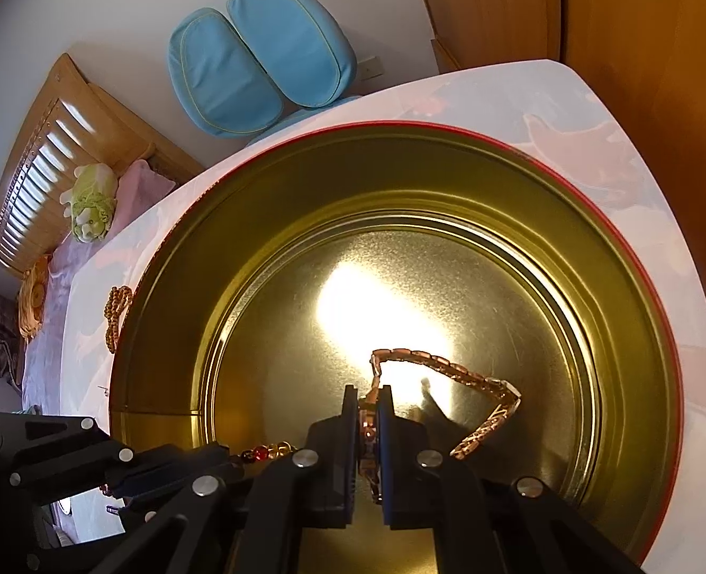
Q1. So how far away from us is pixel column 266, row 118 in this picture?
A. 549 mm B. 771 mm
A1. B

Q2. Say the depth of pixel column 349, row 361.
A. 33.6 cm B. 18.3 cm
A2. B

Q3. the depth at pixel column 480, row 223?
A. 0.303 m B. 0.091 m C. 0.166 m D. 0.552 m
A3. C

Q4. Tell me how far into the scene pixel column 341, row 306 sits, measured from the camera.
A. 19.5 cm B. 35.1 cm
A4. A

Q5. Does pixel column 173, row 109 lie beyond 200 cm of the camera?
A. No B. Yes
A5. A

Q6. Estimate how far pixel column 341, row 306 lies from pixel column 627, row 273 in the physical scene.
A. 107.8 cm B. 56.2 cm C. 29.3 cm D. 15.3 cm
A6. D

